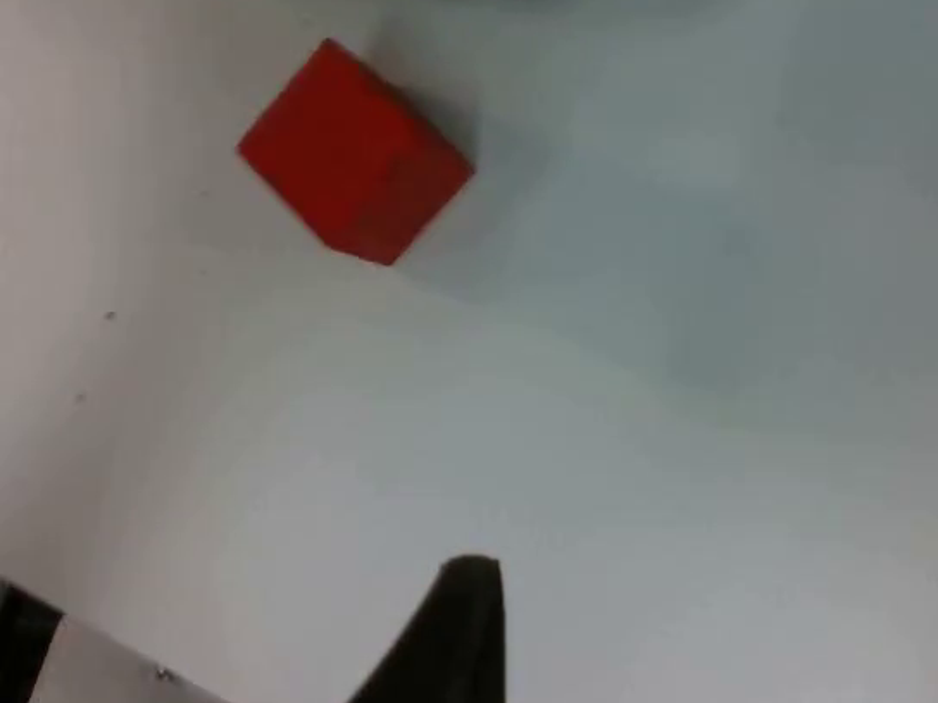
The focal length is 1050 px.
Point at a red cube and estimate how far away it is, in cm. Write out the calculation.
Location: (354, 161)
Endpoints: (283, 92), (422, 226)
Size in the image = sqrt((422 - 283)**2 + (226 - 92)**2) = 193 px
Physical size ~ 6.4 cm
Distance from the camera = focal length * physical size / size in the image = 1050 * 6.4 / 193 = 34.8 cm
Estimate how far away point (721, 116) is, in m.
0.357
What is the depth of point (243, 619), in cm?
38.6
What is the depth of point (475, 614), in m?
0.098
